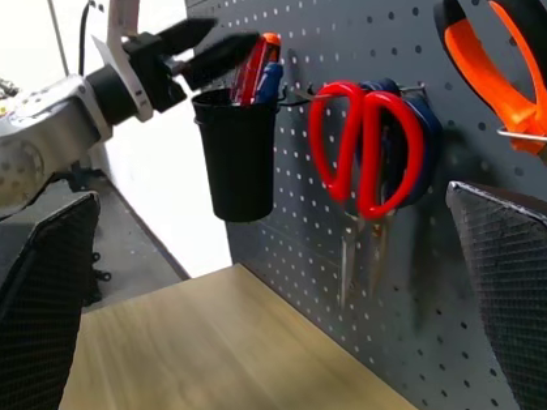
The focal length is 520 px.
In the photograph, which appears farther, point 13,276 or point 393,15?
point 393,15

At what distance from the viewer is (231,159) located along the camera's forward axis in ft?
1.543

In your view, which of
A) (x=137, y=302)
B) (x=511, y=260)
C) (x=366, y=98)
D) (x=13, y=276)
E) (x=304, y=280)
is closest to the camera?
(x=13, y=276)

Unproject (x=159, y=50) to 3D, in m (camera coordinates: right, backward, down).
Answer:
(-0.087, -0.384, -0.119)

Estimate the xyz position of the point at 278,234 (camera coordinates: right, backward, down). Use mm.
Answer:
(6, -659, 37)

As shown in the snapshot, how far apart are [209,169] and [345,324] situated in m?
0.219

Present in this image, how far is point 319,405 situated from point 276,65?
0.315m

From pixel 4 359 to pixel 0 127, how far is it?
33.3 cm

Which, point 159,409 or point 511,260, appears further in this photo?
point 159,409

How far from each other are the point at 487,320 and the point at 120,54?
338mm

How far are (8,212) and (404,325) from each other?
1.097ft

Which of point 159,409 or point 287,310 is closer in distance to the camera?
point 159,409

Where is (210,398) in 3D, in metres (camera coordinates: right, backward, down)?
(-0.064, -0.531, 0.197)

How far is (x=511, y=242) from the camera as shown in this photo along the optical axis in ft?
0.283

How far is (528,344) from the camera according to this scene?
8.3cm

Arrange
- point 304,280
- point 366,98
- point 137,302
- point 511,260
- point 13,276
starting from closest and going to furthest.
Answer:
point 13,276, point 511,260, point 366,98, point 304,280, point 137,302

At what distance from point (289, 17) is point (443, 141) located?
22.6 cm

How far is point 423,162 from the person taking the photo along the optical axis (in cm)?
33.0

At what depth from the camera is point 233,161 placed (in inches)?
18.54

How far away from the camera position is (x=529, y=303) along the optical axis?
0.269ft

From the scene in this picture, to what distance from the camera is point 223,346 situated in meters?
0.615

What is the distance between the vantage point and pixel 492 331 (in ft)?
0.311

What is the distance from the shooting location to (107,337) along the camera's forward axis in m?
0.678
